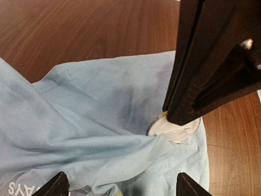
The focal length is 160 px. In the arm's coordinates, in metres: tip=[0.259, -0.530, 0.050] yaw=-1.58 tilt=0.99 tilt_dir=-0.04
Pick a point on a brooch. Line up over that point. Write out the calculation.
Brooch: pixel (174, 127)
Where the gripper would land: (120, 183)
Error right in the picture ≈ 0.034 m
Error up in the picture ≈ 0.034 m
Picture right, in the arm's axes = (cos(yaw), sin(yaw)) = (cos(-1.58), sin(-1.58)) = (-0.009, -1.000)
Picture up, in the arm's axes = (-sin(yaw), cos(yaw)) = (1.000, -0.009)
Move = error right * picture right + error up * picture up = 0.034 * (-0.009, -1.000) + 0.034 * (1.000, -0.009) = (0.034, -0.034) m
Goal = tip + move = (0.259, -0.530) + (0.034, -0.034) = (0.293, -0.564) m
Length of the move = sqrt(0.034^2 + (-0.034)^2) = 0.048 m
Lined up already (within 0.02 m)? 0.048 >= 0.02, so no
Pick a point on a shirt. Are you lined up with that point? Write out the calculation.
Shirt: pixel (84, 101)
Where the gripper would land: (120, 183)
Error right in the picture ≈ -0.039 m
Error up in the picture ≈ 0.079 m
Picture right, in the arm's axes = (cos(yaw), sin(yaw)) = (cos(-1.58), sin(-1.58)) = (-0.009, -1.000)
Picture up, in the arm's axes = (-sin(yaw), cos(yaw)) = (1.000, -0.009)
Move = error right * picture right + error up * picture up = -0.039 * (-0.009, -1.000) + 0.079 * (1.000, -0.009) = (0.079, 0.038) m
Goal = tip + move = (0.259, -0.530) + (0.079, 0.038) = (0.338, -0.492) m
Length of the move = sqrt(0.079^2 + 0.038^2) = 0.088 m
Lined up (within 0.02 m)? 0.088 >= 0.02, so no
